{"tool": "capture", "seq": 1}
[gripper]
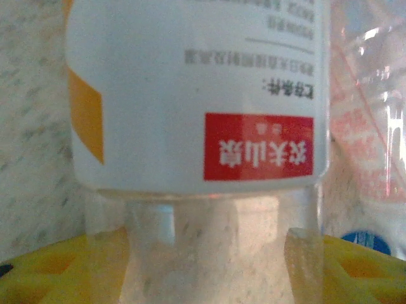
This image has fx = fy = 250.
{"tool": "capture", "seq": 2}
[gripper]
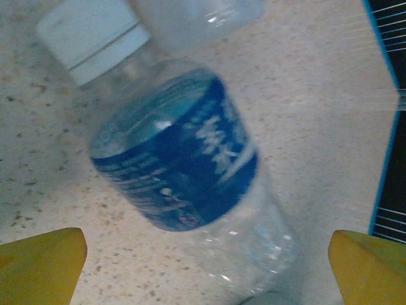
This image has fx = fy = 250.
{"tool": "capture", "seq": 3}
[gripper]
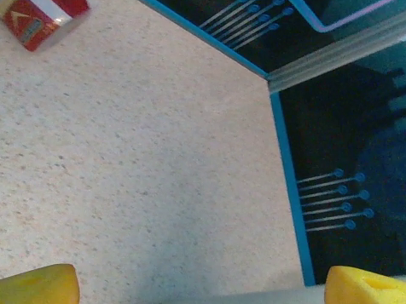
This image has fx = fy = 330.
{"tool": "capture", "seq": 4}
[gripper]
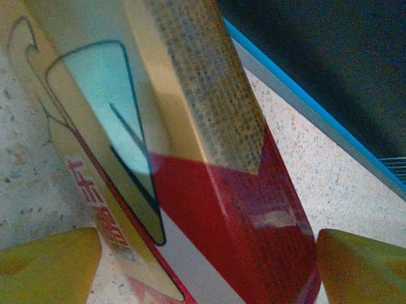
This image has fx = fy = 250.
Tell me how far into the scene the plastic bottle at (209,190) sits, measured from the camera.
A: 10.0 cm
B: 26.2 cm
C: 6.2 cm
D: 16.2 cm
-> C
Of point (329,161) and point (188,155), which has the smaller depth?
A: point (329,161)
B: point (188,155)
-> B
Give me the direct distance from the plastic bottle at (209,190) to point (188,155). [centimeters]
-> 1.0 cm.
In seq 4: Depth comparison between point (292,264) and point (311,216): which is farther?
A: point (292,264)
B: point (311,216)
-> B
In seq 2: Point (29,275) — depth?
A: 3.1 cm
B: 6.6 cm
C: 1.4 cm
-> B
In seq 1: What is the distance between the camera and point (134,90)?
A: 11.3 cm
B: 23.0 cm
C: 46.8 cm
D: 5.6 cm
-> D
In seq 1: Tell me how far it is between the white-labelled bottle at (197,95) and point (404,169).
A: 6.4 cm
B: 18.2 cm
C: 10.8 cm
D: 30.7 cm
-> C
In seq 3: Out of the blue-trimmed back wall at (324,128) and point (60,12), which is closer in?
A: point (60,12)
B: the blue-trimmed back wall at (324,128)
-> A
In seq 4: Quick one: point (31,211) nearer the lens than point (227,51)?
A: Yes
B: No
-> B
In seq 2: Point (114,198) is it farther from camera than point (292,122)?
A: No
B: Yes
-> A
